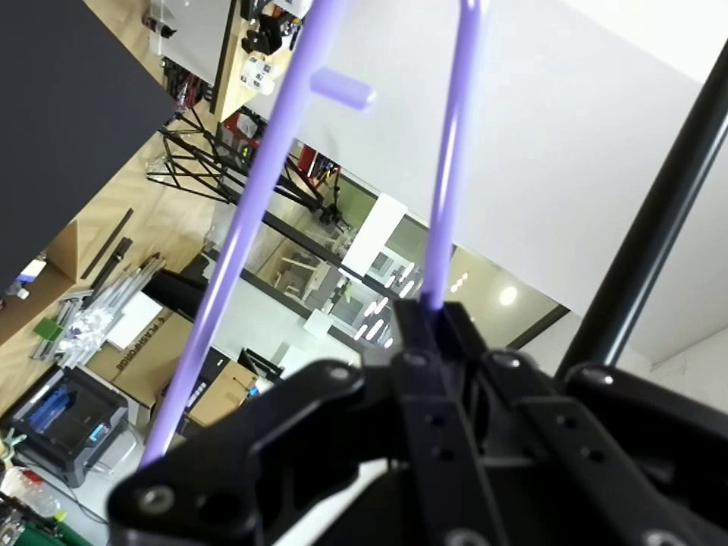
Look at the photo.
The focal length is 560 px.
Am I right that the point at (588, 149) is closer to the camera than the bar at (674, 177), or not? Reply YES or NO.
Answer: NO
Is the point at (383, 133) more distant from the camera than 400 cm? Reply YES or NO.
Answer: NO
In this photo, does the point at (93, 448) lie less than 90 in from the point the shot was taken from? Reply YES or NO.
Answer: NO
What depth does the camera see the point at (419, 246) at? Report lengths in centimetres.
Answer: 461.6 cm
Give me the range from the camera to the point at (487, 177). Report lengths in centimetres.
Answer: 222.1 cm
